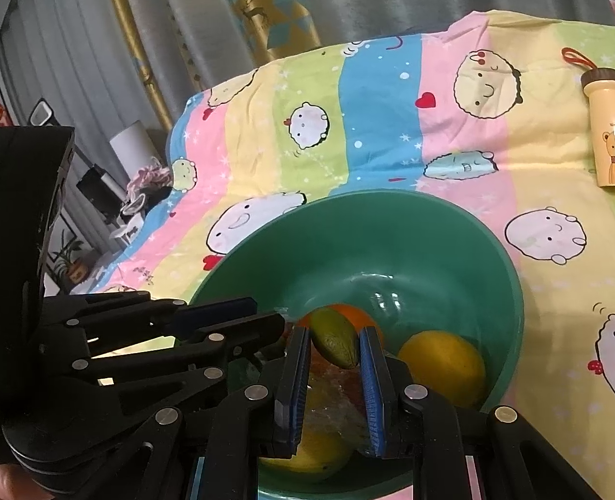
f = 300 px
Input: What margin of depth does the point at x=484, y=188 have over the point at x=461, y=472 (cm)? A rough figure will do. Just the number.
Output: 25
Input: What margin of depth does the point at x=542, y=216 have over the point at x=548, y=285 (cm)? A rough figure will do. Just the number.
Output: 5
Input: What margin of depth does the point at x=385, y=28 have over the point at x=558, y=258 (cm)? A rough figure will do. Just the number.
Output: 45
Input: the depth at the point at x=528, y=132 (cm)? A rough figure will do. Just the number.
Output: 28
